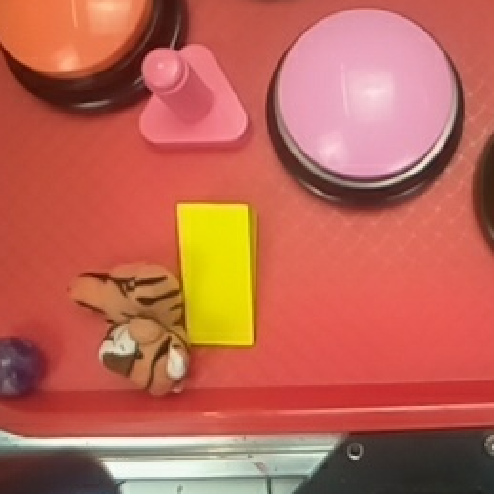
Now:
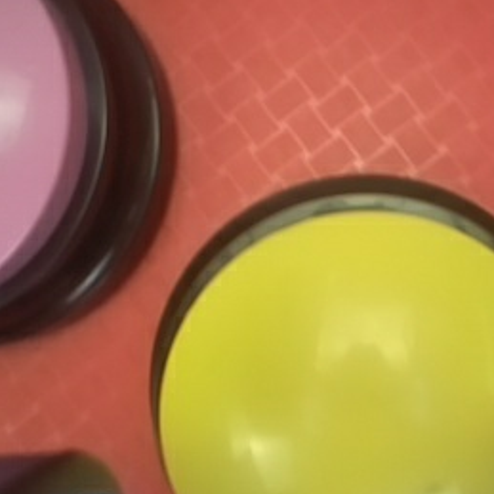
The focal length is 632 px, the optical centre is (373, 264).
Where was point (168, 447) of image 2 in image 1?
out of view
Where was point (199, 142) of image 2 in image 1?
[470, 96]
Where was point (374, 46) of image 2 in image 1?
out of view
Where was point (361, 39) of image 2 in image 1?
out of view
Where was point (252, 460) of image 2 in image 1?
out of view
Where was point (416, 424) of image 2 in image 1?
out of view
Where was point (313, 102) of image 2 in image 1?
out of view
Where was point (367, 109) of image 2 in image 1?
out of view
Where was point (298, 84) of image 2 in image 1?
out of view
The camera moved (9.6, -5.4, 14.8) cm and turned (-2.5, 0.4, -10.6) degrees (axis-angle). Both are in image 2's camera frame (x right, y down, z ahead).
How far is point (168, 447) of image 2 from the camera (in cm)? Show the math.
In image 1: out of view, so can't triangulate
Estimated depth ≈ 10.4 cm
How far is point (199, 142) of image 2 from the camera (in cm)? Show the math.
In image 1: (470, 96)
Lens distortion: small
Without the rotation = (470, 96) rotated by (2.5, -0.4, 10.6) degrees = (499, 87)
Shift in x = 499 - 199 = 300 px
Pixels from centre = 499 - 373 = 126 px
Depth = (focal length * move right - pixels from centre * move ahead) / shift = (632 * 9.6 - 126 * 14.8) / 300 = (6067.2 - 1864.8) / 300 = 4202.4 / 300 = 14.0 cm
